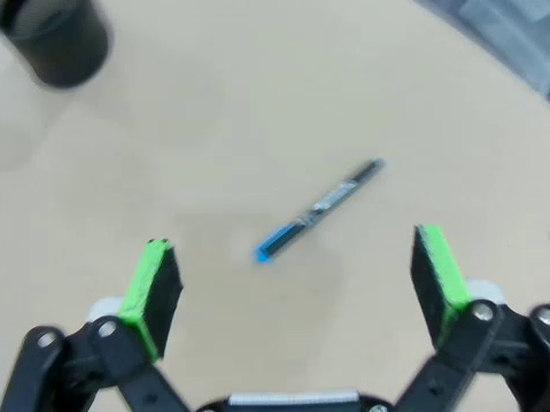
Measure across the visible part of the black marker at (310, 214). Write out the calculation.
True span ≈ 13.9 cm
Endpoints: (254, 258), (383, 160)
Span in pixels = √((383 - 254)² + (258 - 160)²) = 162 px
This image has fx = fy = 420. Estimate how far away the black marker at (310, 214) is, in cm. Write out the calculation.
Distance = focal length × true span / span in pixels = 420 × 13.9 / 162 = 36.0 cm
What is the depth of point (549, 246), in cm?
38.8
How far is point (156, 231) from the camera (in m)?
0.313
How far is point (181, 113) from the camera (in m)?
0.336
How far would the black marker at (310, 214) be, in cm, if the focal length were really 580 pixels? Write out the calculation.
Distance = focal length × true span / span in pixels = 580 × 13.9 / 162 = 49.8 cm
